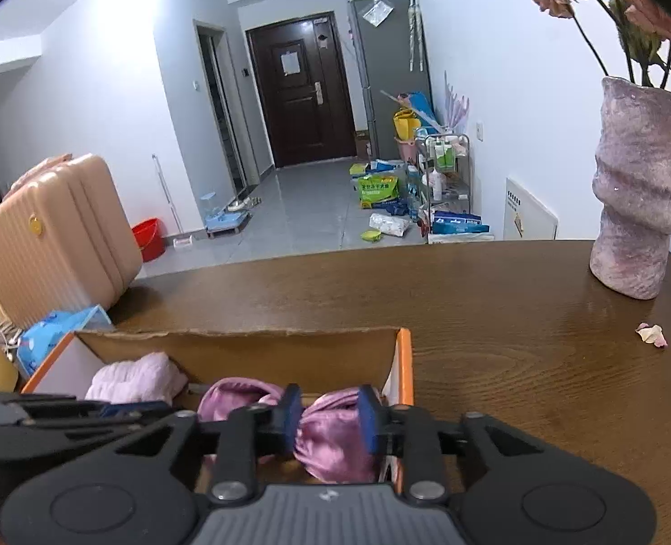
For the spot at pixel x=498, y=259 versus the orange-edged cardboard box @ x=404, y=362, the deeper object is the spot at pixel x=498, y=259.
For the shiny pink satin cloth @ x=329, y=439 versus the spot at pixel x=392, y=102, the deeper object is the spot at pixel x=392, y=102.
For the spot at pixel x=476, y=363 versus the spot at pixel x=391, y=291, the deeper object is the spot at pixel x=391, y=291.
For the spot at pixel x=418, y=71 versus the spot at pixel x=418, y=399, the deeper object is the spot at pixel x=418, y=71.
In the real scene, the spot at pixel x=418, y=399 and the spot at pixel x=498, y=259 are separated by 234 mm, point to point.
